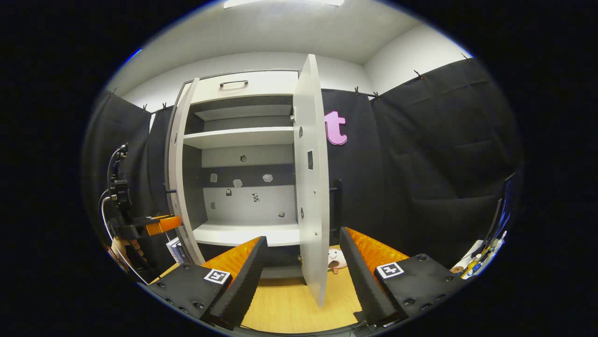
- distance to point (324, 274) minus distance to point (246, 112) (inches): -15.6
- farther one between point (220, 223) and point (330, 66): point (330, 66)
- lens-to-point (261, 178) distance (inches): 31.1
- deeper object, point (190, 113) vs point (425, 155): point (425, 155)
